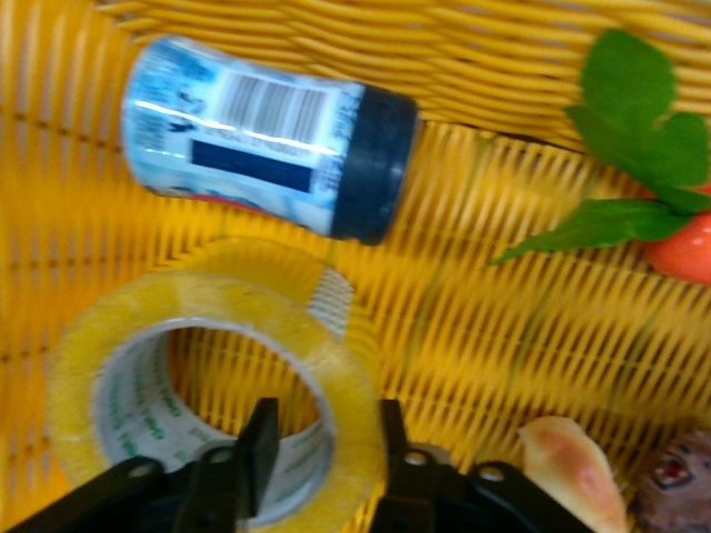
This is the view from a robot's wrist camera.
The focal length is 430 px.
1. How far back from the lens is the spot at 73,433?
About 5.4 in
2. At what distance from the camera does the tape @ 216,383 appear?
About 7.5 in
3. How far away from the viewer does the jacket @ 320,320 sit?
Not found
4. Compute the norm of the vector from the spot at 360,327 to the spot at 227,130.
About 3.1 in
